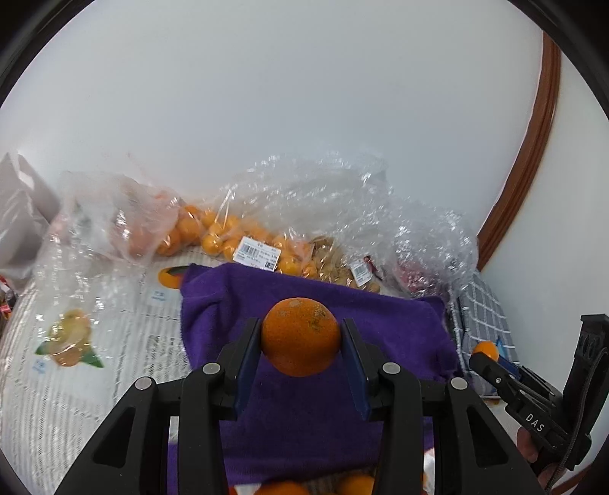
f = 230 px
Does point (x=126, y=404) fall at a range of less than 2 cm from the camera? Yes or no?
no

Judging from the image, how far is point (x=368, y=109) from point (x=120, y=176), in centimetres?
38.1

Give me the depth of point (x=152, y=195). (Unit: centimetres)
25.2

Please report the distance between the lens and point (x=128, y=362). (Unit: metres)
0.158

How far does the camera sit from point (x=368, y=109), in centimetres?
31.9

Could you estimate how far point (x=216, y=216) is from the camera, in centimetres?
31.0

